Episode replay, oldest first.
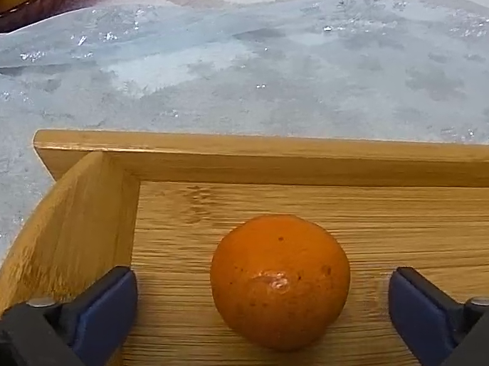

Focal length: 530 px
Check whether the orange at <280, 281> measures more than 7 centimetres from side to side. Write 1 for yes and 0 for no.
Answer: 0
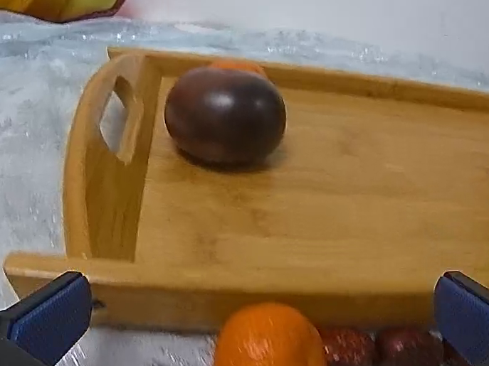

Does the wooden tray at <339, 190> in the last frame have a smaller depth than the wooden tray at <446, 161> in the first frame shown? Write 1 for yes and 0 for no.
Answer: 0
